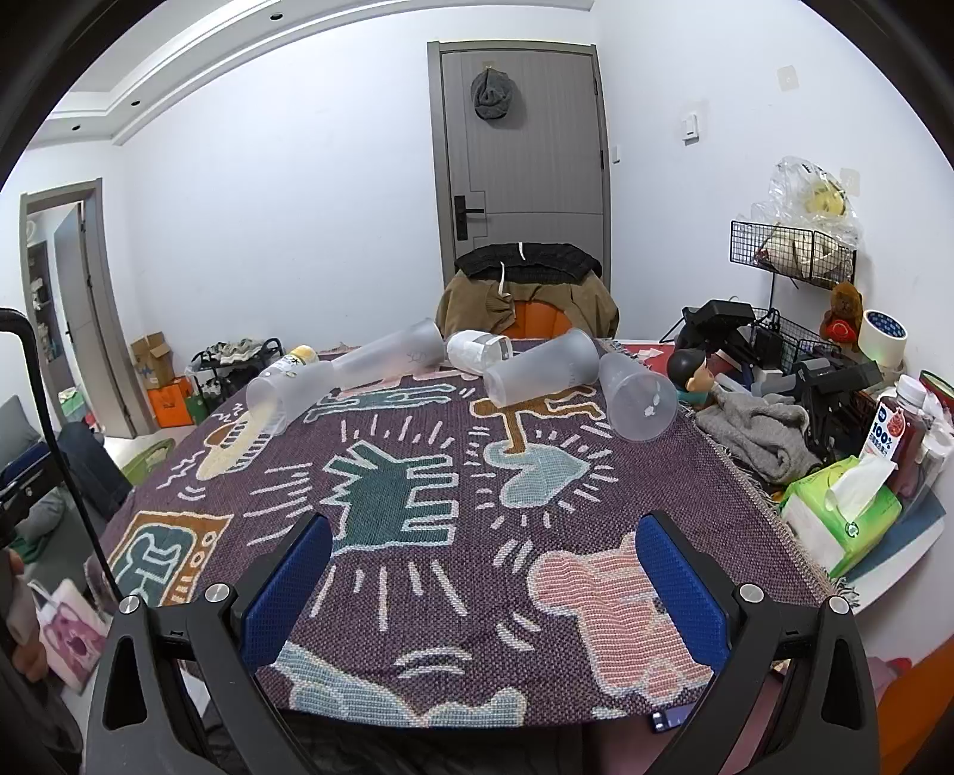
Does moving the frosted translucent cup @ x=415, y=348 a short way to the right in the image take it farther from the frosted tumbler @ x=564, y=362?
no

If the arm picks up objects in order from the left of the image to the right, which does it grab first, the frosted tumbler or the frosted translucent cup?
the frosted translucent cup

